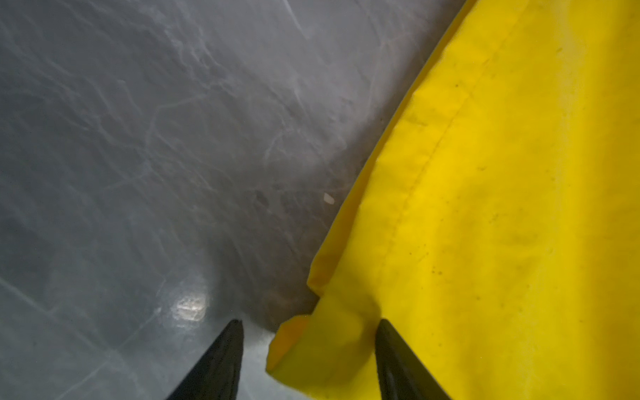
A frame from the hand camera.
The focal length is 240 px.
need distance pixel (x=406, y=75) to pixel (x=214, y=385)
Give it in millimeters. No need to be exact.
about 136 millimetres
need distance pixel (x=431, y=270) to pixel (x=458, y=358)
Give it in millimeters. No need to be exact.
about 45 millimetres
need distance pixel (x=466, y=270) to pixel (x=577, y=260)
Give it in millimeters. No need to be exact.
about 70 millimetres
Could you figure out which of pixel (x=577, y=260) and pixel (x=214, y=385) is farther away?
pixel (x=577, y=260)
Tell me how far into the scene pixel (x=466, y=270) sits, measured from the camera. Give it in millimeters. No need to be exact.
about 118 millimetres
